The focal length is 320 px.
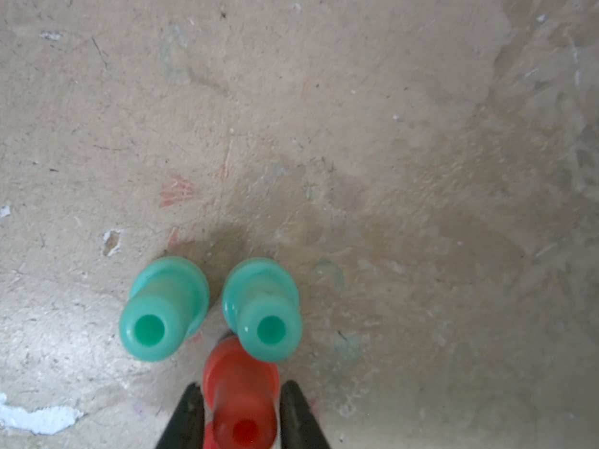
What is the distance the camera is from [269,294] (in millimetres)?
90

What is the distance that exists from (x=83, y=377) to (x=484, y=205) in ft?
0.532

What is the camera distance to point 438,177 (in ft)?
0.442

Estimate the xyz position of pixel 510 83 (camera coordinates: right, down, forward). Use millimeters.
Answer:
(78, -50, 139)

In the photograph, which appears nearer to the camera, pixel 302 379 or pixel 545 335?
pixel 302 379

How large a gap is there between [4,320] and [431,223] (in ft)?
0.527

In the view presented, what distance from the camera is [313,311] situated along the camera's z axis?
0.414 feet

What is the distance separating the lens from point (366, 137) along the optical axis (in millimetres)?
127

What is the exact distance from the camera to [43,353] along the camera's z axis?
4.05 inches

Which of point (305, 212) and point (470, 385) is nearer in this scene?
point (305, 212)

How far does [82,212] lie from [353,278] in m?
0.102

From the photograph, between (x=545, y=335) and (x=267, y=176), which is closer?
(x=267, y=176)

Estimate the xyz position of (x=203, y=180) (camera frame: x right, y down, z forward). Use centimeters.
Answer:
(-3.5, -1.5, 11.3)

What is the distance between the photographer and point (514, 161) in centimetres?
14.2

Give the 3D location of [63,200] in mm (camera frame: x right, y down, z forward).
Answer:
(-83, -8, 101)

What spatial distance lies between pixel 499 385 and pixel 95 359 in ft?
0.512

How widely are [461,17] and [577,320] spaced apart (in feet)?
0.393

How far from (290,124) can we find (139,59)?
0.058m

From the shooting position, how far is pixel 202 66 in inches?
4.36

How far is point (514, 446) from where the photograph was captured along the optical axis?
150 millimetres

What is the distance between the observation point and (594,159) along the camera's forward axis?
0.150 metres
